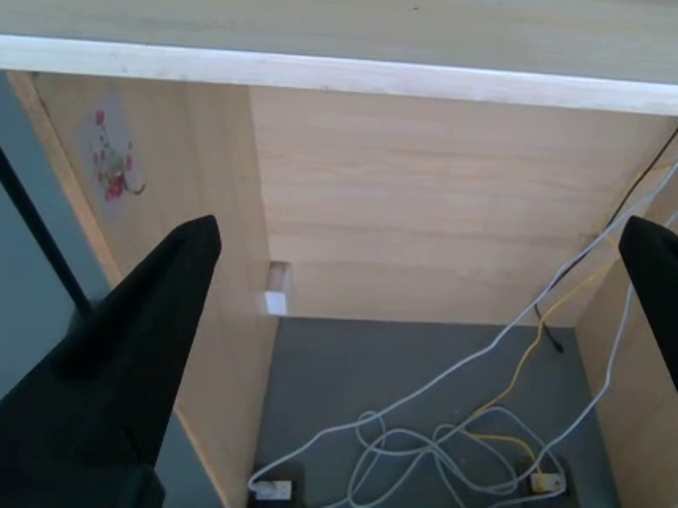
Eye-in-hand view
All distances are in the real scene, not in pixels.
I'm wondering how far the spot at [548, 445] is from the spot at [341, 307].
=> The distance is about 55.8 centimetres.
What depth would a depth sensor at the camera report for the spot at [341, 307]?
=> The camera is 127.7 centimetres from the spot at [341, 307].
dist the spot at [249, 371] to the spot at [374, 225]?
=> About 36.9 centimetres, straight-line.
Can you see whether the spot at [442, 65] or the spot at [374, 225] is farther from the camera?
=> The spot at [374, 225] is farther.
